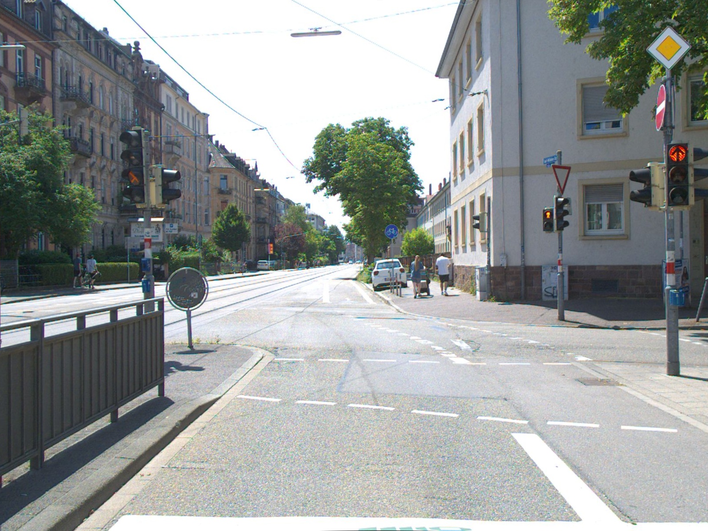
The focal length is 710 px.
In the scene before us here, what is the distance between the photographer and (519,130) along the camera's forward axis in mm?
22797

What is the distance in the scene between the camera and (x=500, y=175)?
23.1 meters

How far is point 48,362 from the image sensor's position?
496 centimetres

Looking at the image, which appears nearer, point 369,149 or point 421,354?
point 421,354

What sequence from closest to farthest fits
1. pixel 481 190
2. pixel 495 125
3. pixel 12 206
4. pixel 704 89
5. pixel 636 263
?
pixel 704 89 < pixel 636 263 < pixel 495 125 < pixel 481 190 < pixel 12 206

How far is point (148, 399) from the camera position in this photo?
7.38 metres

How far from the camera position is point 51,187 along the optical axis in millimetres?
37428

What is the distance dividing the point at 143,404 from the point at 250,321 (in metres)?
10.8

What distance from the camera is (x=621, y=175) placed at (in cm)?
2166

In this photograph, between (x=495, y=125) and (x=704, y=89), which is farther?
(x=495, y=125)

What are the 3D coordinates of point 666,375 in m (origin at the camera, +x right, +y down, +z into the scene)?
(4.24, 1.43, 9.60)

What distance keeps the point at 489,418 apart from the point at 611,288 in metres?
16.3

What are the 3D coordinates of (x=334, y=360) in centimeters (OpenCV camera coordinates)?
(-29, 138, 1092)

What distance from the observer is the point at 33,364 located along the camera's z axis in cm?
479

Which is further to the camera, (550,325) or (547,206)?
(547,206)

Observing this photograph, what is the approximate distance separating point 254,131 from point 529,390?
691 inches

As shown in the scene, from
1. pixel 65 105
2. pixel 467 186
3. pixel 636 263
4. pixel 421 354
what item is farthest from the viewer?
pixel 65 105

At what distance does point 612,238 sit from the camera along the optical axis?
2179 cm

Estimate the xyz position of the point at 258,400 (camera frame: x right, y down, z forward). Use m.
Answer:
(-1.05, 1.42, 7.93)

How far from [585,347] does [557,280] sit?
10068 millimetres

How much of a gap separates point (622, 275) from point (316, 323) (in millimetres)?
10148

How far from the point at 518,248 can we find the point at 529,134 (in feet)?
11.5

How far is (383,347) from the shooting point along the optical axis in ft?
41.8
